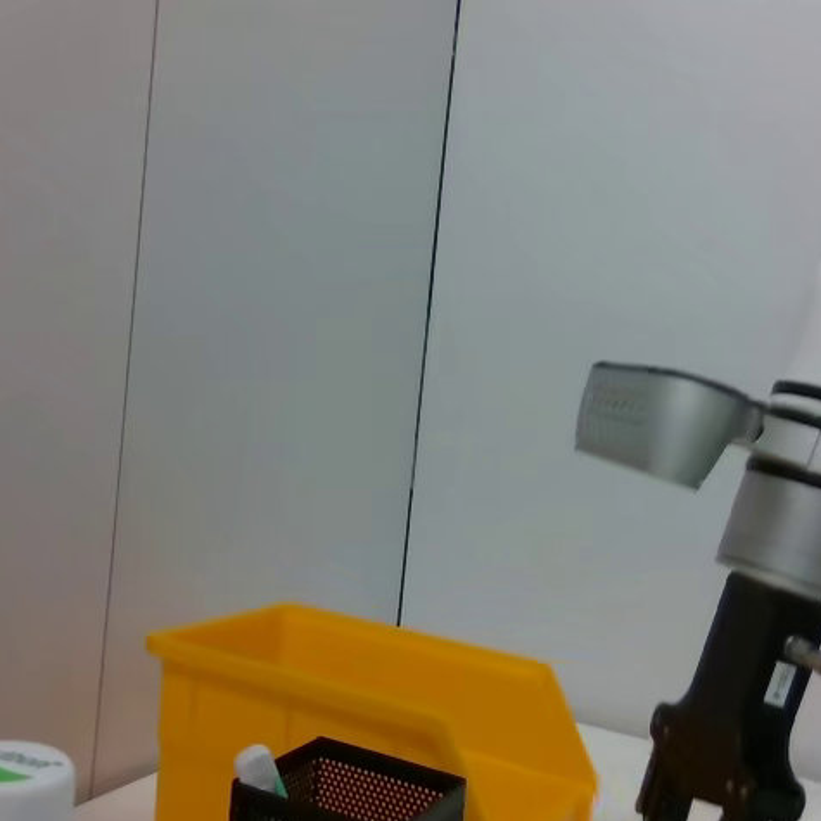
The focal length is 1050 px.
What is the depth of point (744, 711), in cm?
46.1
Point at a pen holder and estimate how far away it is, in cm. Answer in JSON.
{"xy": [351, 799], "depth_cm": 46.1}
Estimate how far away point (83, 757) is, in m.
0.651
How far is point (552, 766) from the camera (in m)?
0.585
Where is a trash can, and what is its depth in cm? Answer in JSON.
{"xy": [351, 700], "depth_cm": 51.0}
